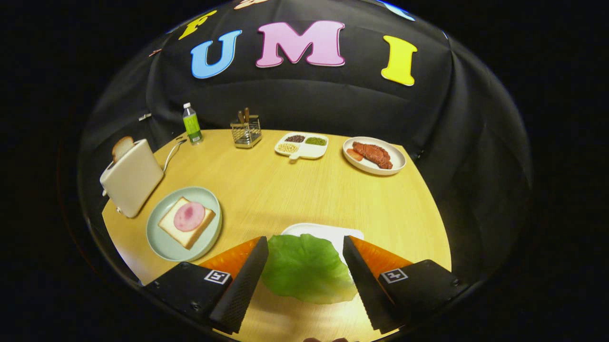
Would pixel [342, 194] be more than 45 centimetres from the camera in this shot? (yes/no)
No.
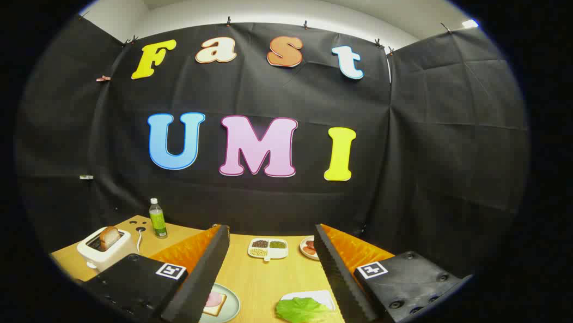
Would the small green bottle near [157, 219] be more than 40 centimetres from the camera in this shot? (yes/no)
Yes.
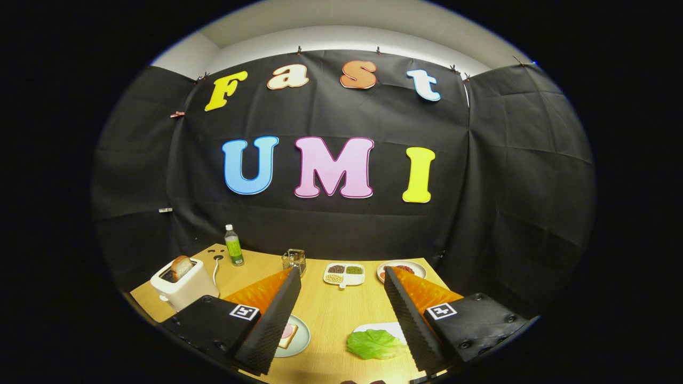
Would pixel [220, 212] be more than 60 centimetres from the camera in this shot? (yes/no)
Yes.
